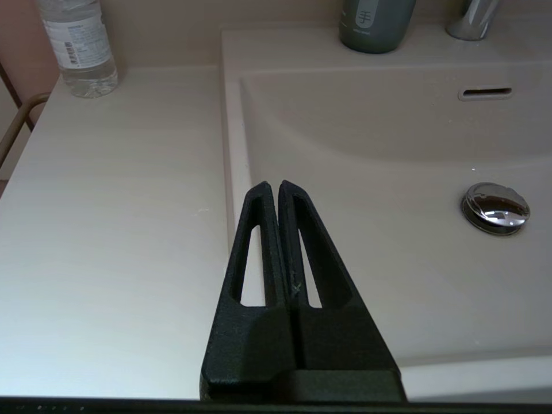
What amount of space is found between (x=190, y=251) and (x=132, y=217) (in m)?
0.067

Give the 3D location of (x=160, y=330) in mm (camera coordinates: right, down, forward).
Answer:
(-83, 89, 258)

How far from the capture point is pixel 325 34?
47.4cm

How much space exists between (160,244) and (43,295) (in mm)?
96

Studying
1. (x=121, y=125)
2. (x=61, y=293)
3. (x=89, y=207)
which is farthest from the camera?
(x=121, y=125)

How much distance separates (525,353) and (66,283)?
1.294 ft

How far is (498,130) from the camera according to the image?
0.488 m

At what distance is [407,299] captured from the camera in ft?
1.207

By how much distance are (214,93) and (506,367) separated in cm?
40.4

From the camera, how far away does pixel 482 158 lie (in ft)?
1.652

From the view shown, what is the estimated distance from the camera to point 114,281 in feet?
0.920

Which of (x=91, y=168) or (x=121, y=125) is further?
(x=121, y=125)

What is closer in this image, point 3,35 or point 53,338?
point 53,338

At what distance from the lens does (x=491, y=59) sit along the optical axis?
44.8cm

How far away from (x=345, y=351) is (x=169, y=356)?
20.6cm

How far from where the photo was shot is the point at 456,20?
1.553 ft

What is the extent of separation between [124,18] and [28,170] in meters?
0.230

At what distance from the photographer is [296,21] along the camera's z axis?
1.594 feet

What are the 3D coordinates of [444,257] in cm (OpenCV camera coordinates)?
(17.7, 5.4, 41.0)

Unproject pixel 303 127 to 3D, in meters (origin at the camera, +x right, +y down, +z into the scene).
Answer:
(0.032, -0.094, 0.451)

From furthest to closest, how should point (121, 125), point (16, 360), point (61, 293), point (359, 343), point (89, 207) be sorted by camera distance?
point (121, 125), point (89, 207), point (61, 293), point (16, 360), point (359, 343)

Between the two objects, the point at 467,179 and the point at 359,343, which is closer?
the point at 359,343

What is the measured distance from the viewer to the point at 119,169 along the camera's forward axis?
1.205 feet
